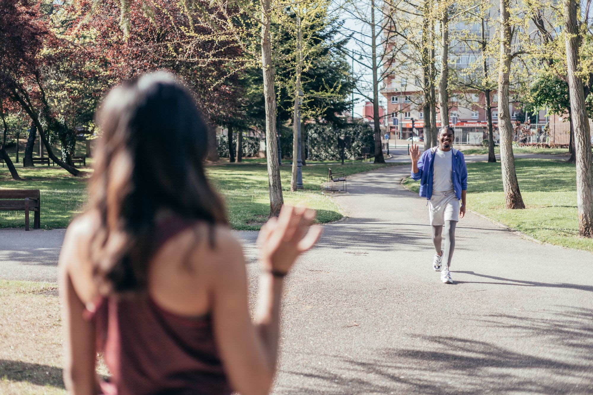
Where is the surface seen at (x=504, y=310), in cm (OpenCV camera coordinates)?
(224, 121, 598)

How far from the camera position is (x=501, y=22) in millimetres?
13422

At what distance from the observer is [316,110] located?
22.9 metres

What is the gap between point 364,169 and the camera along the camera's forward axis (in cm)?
2920

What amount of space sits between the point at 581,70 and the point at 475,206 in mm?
5200

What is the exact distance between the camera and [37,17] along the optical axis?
2106cm

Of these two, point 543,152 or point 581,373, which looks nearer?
point 581,373

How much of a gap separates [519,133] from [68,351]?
51.3 meters

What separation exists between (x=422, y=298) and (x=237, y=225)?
6.28 m

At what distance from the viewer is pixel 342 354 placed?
184 inches

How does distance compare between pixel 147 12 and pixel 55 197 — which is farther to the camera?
pixel 55 197

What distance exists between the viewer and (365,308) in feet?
19.8

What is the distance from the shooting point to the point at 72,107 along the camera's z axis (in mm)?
27422

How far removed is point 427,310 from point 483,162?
2703 cm

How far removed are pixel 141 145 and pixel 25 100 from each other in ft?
94.7

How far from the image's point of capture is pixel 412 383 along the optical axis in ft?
13.4

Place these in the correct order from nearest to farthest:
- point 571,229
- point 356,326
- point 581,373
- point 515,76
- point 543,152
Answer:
point 581,373
point 356,326
point 571,229
point 515,76
point 543,152

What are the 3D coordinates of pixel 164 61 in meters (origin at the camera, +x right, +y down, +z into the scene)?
(-5.34, -5.52, 22.47)

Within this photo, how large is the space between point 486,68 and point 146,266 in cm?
3211

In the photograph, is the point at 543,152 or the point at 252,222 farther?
the point at 543,152

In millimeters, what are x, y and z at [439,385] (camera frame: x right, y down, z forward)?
(1042, 1373, 4051)

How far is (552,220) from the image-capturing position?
41.3 feet

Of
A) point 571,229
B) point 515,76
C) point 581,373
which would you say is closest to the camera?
point 581,373
